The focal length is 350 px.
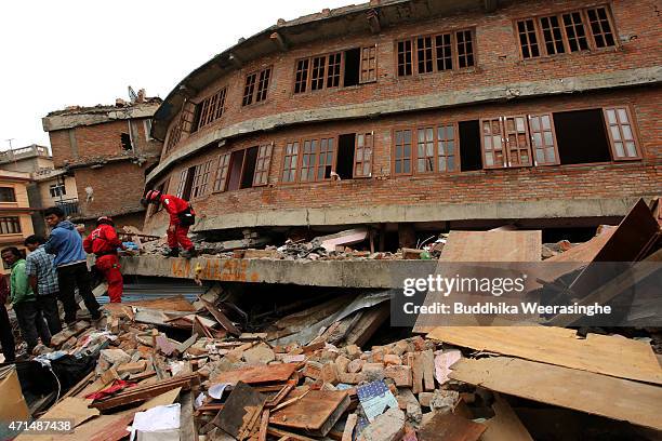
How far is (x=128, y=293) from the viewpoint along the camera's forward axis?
327 inches

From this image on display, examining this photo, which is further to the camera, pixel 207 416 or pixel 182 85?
pixel 182 85

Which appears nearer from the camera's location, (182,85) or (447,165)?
(447,165)

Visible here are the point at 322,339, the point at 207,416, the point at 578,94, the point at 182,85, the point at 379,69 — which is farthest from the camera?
the point at 182,85

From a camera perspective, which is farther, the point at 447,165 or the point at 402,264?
the point at 447,165

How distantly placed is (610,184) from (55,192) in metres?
36.3

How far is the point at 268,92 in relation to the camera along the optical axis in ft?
36.3

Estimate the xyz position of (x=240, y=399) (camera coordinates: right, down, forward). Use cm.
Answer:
(-89, 176, 340)

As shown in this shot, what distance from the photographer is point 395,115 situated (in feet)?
30.4

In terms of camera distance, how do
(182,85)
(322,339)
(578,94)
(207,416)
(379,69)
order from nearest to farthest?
(207,416) → (322,339) → (578,94) → (379,69) → (182,85)

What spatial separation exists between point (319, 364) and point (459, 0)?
31.8 ft

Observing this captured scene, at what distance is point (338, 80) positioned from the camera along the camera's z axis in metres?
10.5

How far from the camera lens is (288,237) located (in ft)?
32.6

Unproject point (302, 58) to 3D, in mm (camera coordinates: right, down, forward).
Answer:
(-903, -5096, 10883)

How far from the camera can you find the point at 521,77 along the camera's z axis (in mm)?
8547

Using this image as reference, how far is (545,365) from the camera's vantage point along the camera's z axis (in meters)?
2.82

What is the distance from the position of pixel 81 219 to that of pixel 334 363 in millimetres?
19734

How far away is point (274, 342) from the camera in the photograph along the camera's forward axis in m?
6.12

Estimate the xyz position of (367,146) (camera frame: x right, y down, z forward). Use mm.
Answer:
(989, -2023, 9430)

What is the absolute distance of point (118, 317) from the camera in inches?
254

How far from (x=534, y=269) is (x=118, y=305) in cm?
730

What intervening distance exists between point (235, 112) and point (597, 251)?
420 inches

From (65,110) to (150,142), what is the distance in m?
4.84
